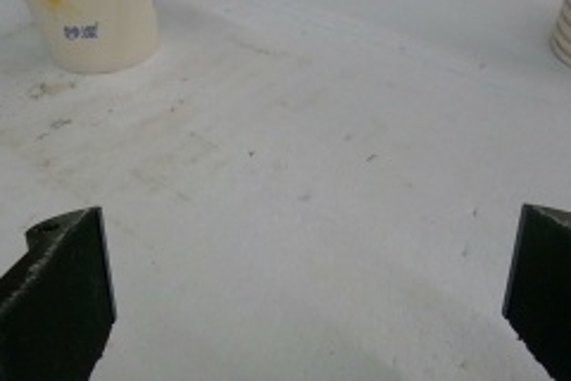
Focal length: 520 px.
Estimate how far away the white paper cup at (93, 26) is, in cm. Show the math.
Physical size ~ 5.1 cm
Endpoints: (39, 26), (155, 26)
Size in the image = 155 - 39 = 116 px
Distance = focal length * physical size / size in the image = 520 * 5.1 / 116 = 22.9 cm
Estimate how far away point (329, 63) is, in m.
0.23
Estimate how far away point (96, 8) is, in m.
0.22
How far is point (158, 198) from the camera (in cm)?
17.7
